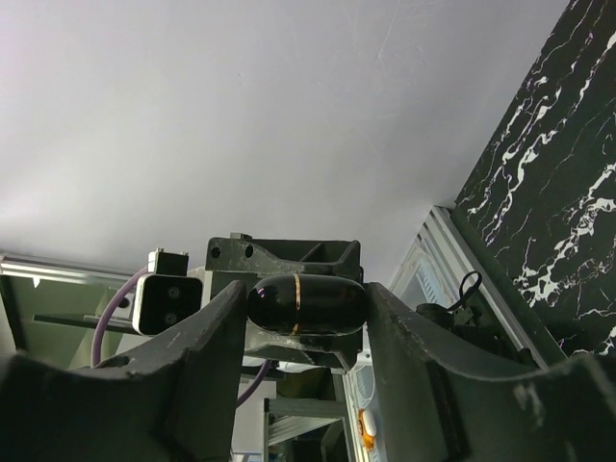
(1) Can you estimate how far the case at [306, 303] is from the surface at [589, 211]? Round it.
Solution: They're about 0.44 metres apart.
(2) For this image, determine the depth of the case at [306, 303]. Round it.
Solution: About 0.13 metres from the camera.
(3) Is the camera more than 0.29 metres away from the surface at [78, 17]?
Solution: Yes.
